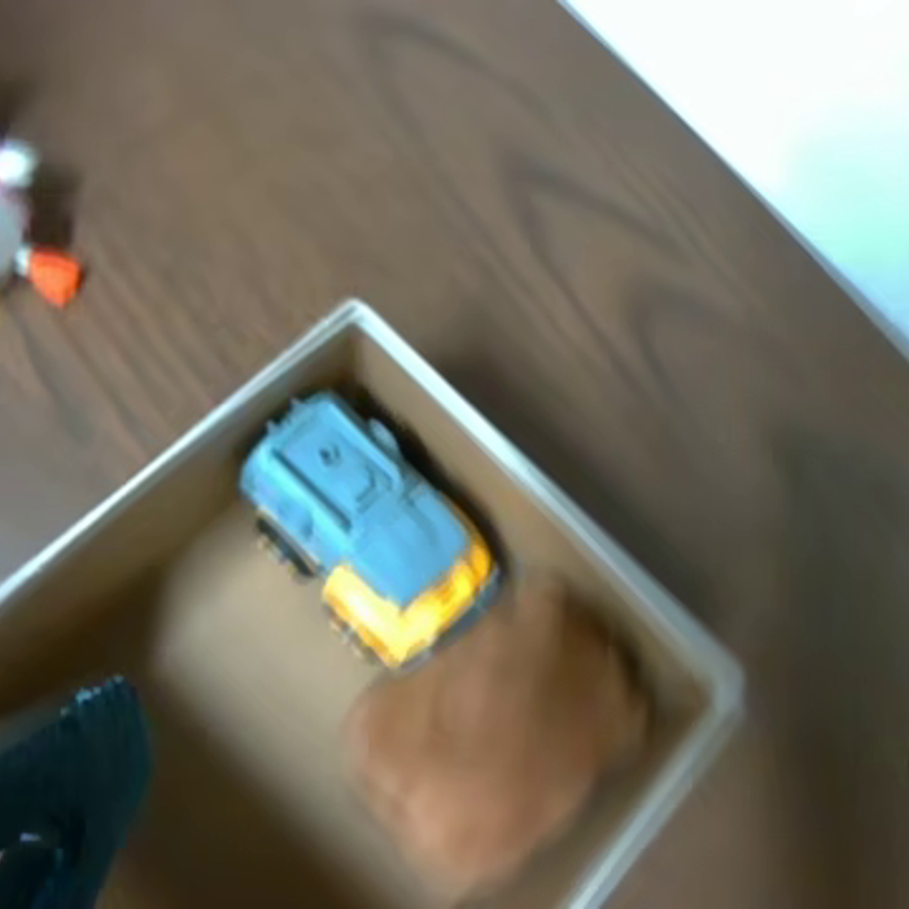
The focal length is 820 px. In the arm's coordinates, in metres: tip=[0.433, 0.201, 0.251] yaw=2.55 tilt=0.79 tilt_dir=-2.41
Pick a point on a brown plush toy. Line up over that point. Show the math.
Brown plush toy: at (488, 736)
Where the gripper would land: (390, 739)
Gap right in the picture ≈ 0.031 m
Gap up in the picture ≈ 0.002 m
Picture right, in the arm's axes = (cos(yaw), sin(yaw)) = (cos(2.55), sin(2.55)) = (-0.830, 0.558)
Picture up, in the arm's axes = (-sin(yaw), cos(yaw)) = (-0.558, -0.830)
Move = gap right × picture right + gap up × picture up = 0.031 × (-0.830, 0.558) + 0.002 × (-0.558, -0.830) = (-0.027, 0.016) m
New position = tip + move = (0.433, 0.201) + (-0.027, 0.016) = (0.406, 0.217) m
Length of the move = √((-0.027)² + 0.016²) = 0.031 m
Already lined up (within 0.02 m)? 0.031 ≥ 0.02, so no
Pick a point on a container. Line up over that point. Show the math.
Container: at (152, 597)
Where the gripper would land: (390, 739)
Gap right in the picture ≈ -0.093 m
Gap up in the picture ≈ 0.054 m
Picture right, in the arm's axes = (cos(yaw), sin(yaw)) = (cos(2.55), sin(2.55)) = (-0.830, 0.558)
Picture up, in the arm's axes = (-sin(yaw), cos(yaw)) = (-0.558, -0.830)
Move = gap right × picture right + gap up × picture up = -0.093 × (-0.830, 0.558) + 0.054 × (-0.558, -0.830) = (0.047, -0.097) m
New position = tip + move = (0.433, 0.201) + (0.047, -0.097) = (0.480, 0.104) m
Length of the move = √(0.047² + (-0.097)²) = 0.108 m
Already lined up (within 0.02 m)? 0.108 ≥ 0.02, so no
